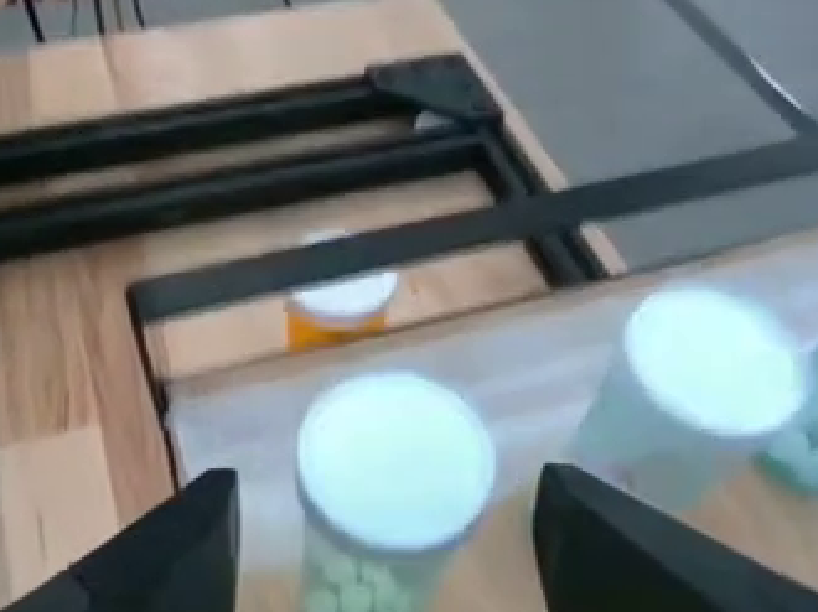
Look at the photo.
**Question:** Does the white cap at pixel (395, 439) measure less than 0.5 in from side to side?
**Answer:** No

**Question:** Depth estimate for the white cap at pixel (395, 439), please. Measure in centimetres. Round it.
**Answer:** Approximately 10 cm.

